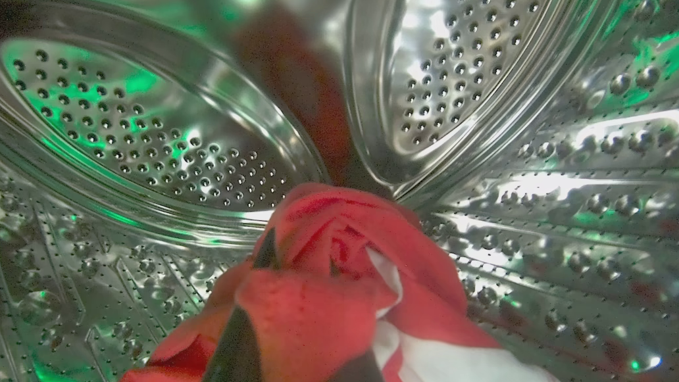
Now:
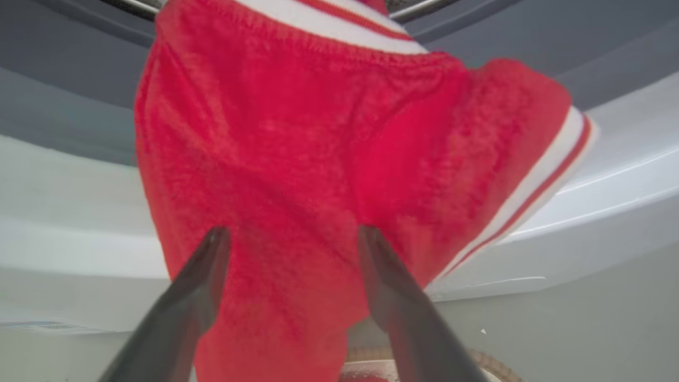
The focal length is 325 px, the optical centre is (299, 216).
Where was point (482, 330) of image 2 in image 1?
out of view
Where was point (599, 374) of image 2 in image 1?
out of view
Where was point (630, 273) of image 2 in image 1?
out of view
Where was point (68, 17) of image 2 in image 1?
out of view
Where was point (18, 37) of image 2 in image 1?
out of view
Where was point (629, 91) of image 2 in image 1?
out of view
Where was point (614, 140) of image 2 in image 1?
out of view
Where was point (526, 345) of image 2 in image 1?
out of view
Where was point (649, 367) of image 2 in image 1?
out of view
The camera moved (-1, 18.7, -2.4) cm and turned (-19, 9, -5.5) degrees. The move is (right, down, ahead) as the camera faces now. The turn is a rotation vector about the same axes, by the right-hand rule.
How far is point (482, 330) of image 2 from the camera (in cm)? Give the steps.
Same point in image 1: out of view, so can't triangulate
Depth by eye ≈ 41.3 cm
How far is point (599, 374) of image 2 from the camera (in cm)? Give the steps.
Same point in image 1: out of view, so can't triangulate
Depth by eye ≈ 38.7 cm
